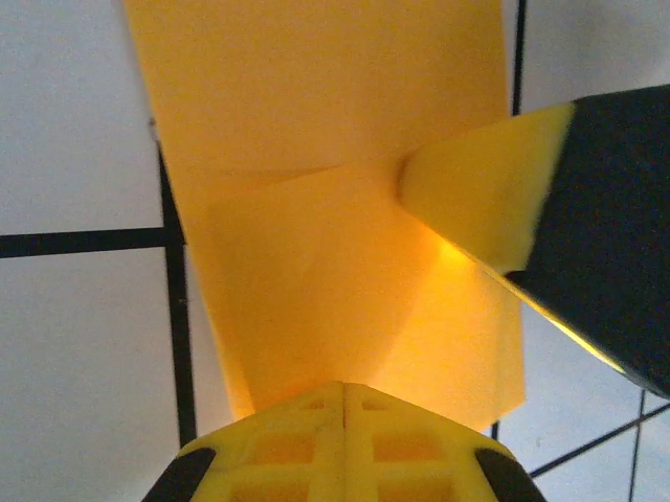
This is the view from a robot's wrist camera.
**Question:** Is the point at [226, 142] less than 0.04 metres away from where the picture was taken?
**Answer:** no

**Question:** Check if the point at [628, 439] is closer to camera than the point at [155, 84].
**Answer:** no

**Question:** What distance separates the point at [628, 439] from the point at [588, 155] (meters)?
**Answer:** ~0.182 metres

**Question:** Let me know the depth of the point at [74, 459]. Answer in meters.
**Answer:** ~0.082 metres

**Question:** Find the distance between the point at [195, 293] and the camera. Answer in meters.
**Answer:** ~0.088 metres

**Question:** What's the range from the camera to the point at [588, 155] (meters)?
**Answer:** ~0.073 metres

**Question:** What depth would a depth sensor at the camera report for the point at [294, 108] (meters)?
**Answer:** ~0.092 metres

